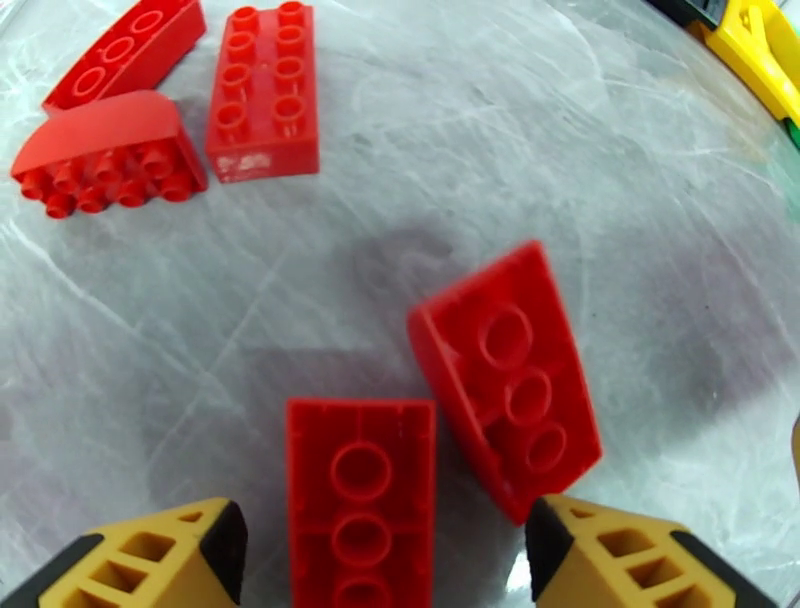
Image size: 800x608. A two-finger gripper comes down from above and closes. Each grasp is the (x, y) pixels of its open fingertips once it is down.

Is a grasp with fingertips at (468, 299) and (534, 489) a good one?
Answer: No

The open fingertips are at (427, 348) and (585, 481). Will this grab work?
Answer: No

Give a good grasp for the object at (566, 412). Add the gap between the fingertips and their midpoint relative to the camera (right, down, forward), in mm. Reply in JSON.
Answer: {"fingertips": [[413, 451], [579, 348]], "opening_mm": 56, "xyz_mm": [31, 22, 107]}

